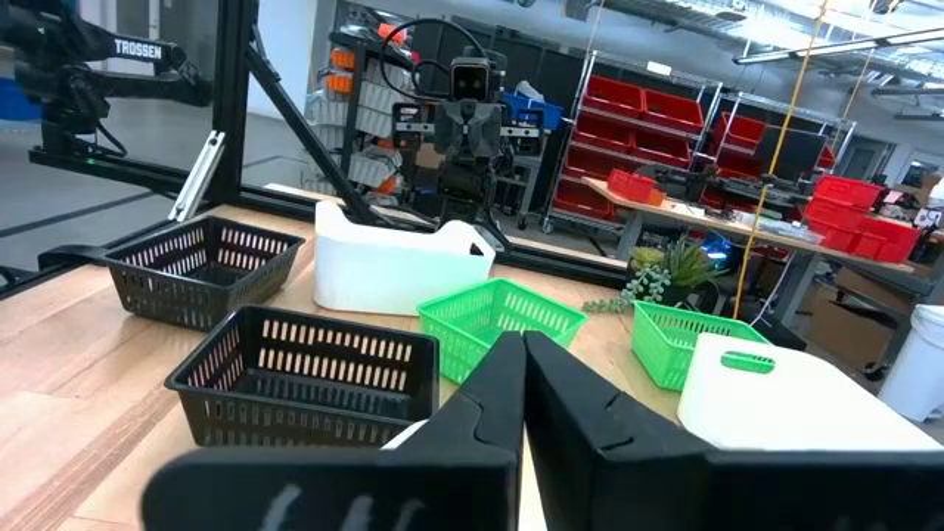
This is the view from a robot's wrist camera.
Camera distance of the black basket at (297, 378)?
A: 59.0 cm B: 37.1 cm
-> B
Would the hand remain short of the bright green basket at (496, 301) following a 20 cm forward move along its axis?
A: No B: Yes
-> B
Give the up/down error between the gripper's forward axis and the black basket at (297, 378), measured in the wrist camera view.
A: 15.5 cm down B: 15.5 cm up
-> A
For the black basket at (297, 378), what's the left/right correction for the gripper?
A: 15.1 cm to the left B: 15.1 cm to the right
-> A
